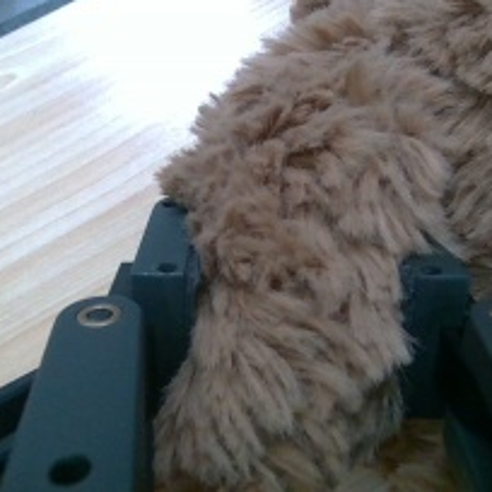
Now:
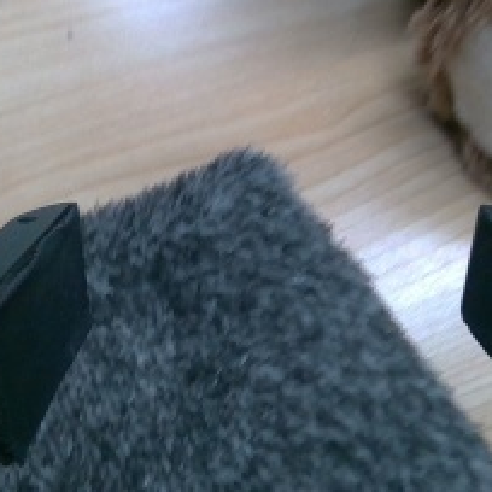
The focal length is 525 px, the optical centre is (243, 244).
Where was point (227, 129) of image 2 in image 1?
out of view
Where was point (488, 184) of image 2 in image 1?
out of view
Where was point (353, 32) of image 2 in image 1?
out of view
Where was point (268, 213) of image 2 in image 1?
out of view
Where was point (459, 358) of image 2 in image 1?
out of view
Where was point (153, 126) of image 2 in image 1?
out of view
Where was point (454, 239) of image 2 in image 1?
out of view
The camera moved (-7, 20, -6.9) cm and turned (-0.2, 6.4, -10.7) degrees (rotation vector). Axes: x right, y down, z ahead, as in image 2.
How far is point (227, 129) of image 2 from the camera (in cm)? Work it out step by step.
Match in image 1: out of view, so can't triangulate
Estimated depth ≈ 19.3 cm
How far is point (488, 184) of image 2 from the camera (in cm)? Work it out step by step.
Match in image 1: out of view, so can't triangulate
Estimated depth ≈ 18.3 cm
